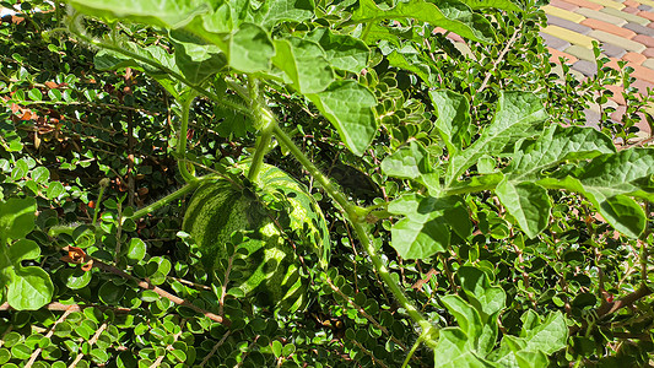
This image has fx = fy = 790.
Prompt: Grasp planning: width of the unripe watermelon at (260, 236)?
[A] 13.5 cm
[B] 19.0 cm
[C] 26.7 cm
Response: A

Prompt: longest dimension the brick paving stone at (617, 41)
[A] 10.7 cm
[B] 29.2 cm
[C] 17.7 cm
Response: C

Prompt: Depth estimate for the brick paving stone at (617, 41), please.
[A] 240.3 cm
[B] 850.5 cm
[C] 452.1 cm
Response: A

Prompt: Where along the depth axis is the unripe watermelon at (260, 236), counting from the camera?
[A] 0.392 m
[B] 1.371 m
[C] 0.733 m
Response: C

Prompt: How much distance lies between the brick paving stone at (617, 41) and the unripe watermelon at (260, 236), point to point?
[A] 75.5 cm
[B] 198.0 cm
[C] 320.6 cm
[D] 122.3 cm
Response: B

